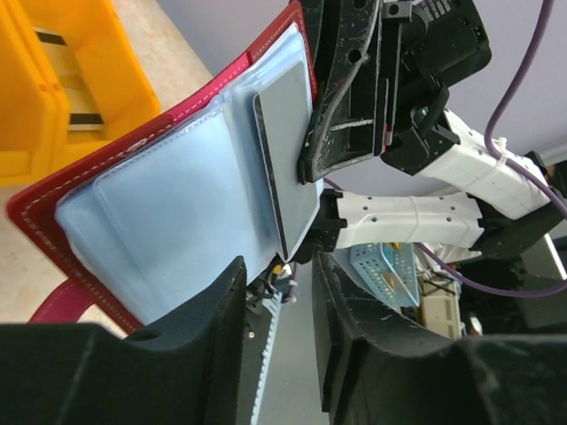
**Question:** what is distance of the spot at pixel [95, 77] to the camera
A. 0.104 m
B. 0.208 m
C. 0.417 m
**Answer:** C

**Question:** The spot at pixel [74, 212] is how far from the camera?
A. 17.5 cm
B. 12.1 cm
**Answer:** B

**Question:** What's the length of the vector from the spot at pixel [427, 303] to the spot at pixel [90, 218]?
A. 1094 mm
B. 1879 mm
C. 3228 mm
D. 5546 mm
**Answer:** C

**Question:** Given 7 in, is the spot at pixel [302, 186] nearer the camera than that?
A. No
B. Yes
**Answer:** A

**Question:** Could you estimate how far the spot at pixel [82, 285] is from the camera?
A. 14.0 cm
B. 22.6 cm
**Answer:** A

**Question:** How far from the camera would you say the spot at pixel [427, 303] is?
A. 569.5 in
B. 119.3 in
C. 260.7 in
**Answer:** B

